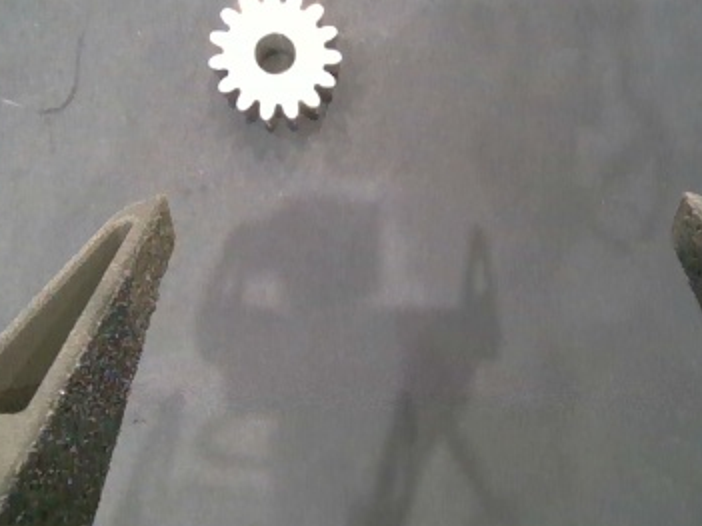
In this picture, how far from the camera is the spot at (627, 11)? A rough figure will do. Write numbers in words.

Two hundred seventy-six millimetres

In this picture, how far from the camera is the spot at (277, 357)? A rough figure will do. Write numbers in words.

Two hundred eighty-four millimetres

In this picture, how far from the camera is the spot at (581, 131)? A rough figure will do. Write numbers in words.

Two hundred eighty millimetres

In this picture, how far from the camera is the spot at (351, 17)? A rough figure will do. Write numbers in words.

Two hundred seventy-two millimetres

In this picture, how far from the camera is the spot at (73, 375)? A rough figure will do. Write numbers in words.

Eighty-four millimetres

